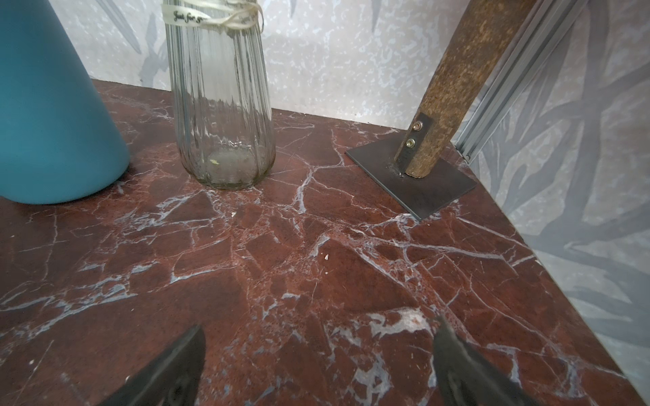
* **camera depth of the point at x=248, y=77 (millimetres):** 195
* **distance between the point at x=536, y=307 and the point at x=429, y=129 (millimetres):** 202
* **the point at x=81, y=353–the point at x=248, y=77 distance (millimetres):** 214
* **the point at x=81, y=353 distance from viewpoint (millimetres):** 142
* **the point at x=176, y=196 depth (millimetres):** 238
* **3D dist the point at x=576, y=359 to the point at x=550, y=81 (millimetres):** 352
